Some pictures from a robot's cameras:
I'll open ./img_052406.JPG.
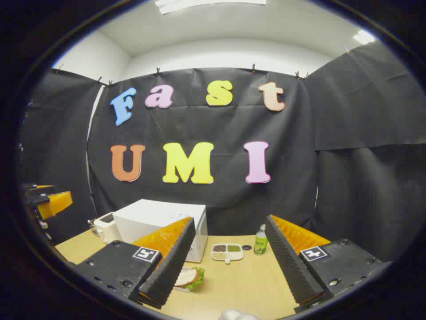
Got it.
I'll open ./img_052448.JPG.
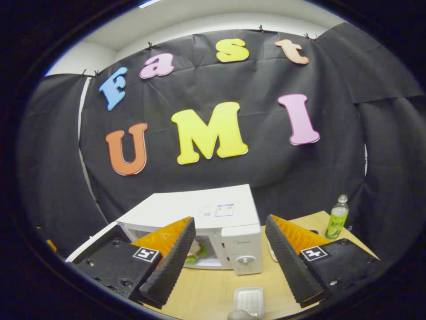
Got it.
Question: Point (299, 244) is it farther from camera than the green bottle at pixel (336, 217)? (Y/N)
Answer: N.

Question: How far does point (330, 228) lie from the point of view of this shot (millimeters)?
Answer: ~314mm.

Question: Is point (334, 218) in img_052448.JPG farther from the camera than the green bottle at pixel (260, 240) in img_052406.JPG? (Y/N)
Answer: N.

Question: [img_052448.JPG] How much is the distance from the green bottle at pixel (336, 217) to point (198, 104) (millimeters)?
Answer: ~819mm.

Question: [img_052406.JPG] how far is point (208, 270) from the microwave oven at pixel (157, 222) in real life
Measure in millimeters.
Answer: ~331mm.

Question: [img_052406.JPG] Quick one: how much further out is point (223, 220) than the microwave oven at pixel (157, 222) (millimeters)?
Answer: ~398mm.

